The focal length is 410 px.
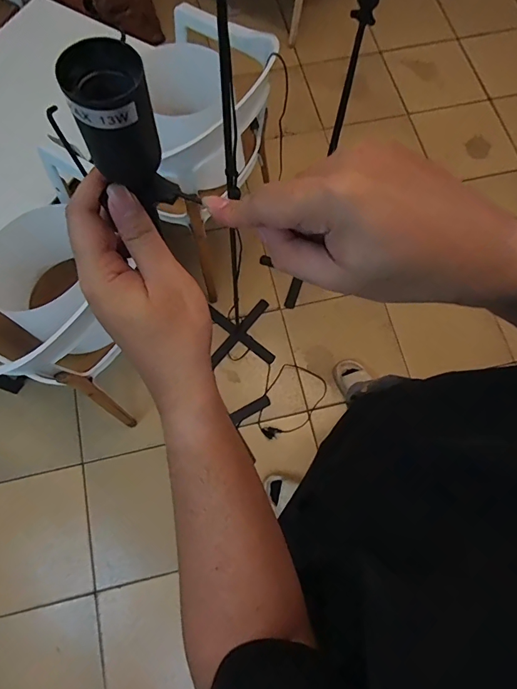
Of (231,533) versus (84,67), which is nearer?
(84,67)

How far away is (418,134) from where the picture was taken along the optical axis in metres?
2.066

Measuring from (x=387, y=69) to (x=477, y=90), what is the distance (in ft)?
1.547

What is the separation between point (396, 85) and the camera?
212.9cm

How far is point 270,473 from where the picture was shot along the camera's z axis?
1501 millimetres

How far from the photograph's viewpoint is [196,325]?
0.252m

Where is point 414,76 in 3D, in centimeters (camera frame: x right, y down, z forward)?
(80.0, -137.9, 212.6)

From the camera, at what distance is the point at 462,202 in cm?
20.8

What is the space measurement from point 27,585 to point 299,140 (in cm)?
215.0

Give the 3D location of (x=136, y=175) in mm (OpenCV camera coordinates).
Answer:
(-70, -97, 237)

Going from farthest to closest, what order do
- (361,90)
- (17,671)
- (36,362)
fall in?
1. (361,90)
2. (17,671)
3. (36,362)

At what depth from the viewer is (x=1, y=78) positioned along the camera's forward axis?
1544mm

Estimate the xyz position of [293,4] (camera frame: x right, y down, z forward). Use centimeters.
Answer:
(17.5, -168.9, 204.8)

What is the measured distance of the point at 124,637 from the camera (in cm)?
135.4

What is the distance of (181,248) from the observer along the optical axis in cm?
130.9

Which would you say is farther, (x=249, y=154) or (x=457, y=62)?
(x=457, y=62)

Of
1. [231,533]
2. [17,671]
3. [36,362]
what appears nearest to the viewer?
[231,533]

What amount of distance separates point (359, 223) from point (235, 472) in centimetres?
18.3

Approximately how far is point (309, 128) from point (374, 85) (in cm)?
41.6

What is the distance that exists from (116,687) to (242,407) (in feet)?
3.185

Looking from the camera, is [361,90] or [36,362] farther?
[361,90]

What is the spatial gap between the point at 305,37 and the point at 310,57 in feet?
0.338

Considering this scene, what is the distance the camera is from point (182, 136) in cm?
99.3
